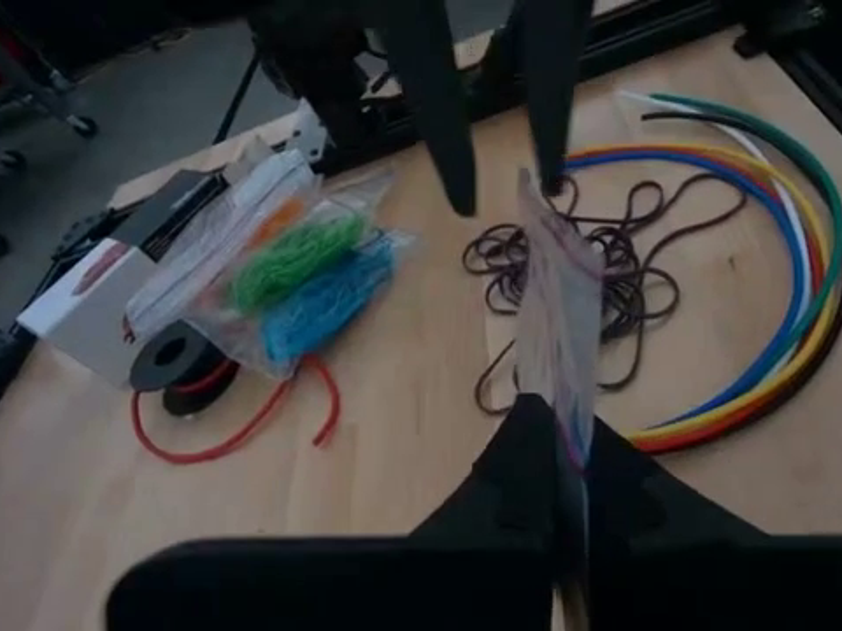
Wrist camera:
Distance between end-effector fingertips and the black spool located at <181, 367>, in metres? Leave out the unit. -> 0.366
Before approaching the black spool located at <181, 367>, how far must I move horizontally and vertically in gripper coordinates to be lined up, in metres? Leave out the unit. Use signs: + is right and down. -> (-0.234, 0.109)
